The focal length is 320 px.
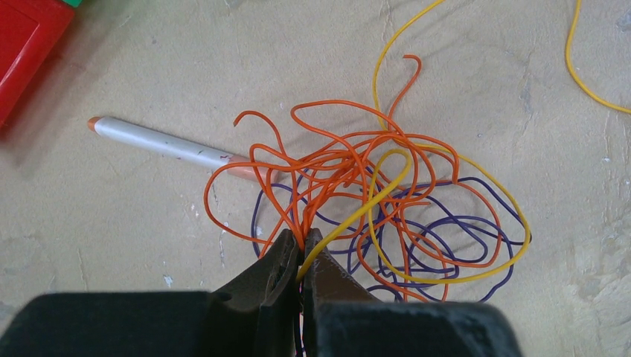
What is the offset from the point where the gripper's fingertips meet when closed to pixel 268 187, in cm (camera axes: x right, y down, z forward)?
(-2.3, -2.2, 4.3)

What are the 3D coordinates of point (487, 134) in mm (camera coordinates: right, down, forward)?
(104, -30, 199)

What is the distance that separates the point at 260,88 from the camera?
0.202 m

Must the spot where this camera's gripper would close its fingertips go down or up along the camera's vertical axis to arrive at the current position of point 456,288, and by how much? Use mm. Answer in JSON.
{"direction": "down", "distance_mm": 45}

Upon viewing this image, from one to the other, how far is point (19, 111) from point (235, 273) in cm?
17.8

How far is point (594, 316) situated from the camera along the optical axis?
206 mm

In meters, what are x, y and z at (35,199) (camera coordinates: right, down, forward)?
(-0.192, 0.012, 0.214)

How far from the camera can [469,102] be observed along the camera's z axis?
0.197 m

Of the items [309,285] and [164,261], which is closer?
[309,285]

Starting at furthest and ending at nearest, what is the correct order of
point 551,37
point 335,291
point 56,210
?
point 56,210, point 551,37, point 335,291

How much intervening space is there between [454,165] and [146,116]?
0.199 meters

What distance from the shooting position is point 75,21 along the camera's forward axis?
7.95 inches

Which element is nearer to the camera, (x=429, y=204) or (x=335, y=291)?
(x=335, y=291)

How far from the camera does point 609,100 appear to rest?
0.637ft

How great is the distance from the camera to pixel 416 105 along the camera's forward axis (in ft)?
0.652

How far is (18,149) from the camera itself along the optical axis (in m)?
0.211

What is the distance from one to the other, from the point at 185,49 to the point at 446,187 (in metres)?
0.187

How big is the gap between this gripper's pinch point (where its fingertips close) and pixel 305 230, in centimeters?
1.2

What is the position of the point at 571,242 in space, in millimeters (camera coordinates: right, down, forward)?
(161, 39, 203)

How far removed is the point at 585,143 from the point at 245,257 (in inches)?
8.96

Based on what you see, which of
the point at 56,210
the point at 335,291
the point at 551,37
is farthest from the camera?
the point at 56,210

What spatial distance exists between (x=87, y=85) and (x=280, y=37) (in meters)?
0.129

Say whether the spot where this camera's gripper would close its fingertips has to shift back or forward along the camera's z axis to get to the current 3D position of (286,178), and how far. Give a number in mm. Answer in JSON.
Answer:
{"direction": "forward", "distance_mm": 57}

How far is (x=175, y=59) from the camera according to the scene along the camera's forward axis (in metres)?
0.202

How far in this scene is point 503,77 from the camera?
195 mm

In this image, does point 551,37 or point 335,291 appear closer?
point 335,291

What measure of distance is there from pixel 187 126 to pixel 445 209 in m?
0.173
